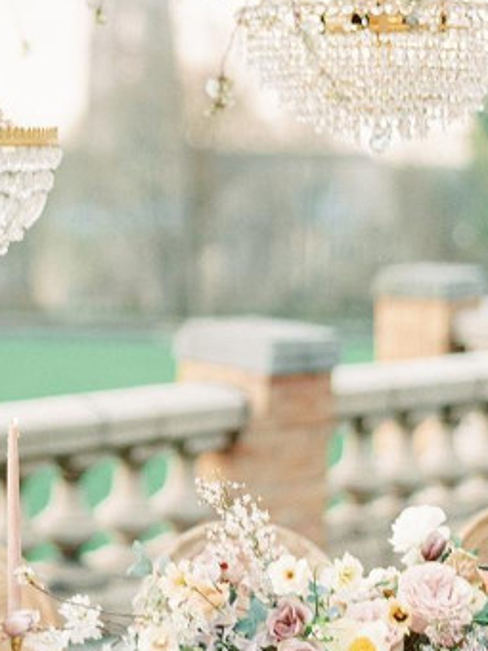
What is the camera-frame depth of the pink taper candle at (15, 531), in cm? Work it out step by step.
Edge pixels: (14, 422), (14, 613)
Actual span across the line of sight ≈ 30.2 cm
Span in the image = 613 - 422 = 191 px
Focal length ≈ 1670 px
Distance from the camera = focal length * actual span / span in the image = 1670 * 30.2 / 191 = 264.1 cm
